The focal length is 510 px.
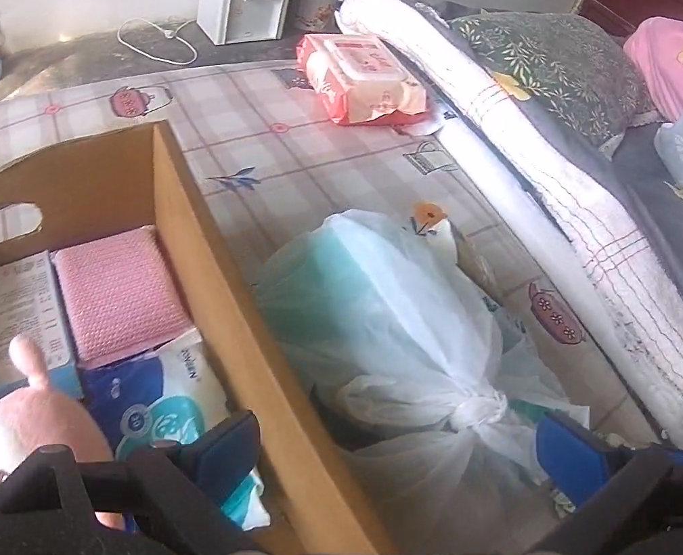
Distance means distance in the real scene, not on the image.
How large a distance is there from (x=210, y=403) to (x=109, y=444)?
0.066m

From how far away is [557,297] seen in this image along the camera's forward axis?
466mm

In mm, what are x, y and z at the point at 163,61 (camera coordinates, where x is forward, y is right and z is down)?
(1538, -619, -731)

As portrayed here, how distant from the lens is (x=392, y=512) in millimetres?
237

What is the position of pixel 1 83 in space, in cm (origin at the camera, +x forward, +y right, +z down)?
(133.1, -116.5, -65.5)

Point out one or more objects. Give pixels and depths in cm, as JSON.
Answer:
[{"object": "cardboard box", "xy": [231, 305], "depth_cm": 25.4}]

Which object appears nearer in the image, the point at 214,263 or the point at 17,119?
the point at 214,263

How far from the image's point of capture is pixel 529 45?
629 millimetres

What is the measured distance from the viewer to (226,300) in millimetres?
261

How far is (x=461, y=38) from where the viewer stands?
59.3cm

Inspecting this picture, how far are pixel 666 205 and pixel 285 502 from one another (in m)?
0.610

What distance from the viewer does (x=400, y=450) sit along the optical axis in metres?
0.250

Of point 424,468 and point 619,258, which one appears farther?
point 619,258

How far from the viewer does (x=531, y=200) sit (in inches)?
20.65

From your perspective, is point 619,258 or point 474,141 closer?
point 619,258

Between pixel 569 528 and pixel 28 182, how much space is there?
14.54 inches

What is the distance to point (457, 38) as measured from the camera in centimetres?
59.0

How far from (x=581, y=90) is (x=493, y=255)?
1.085 ft
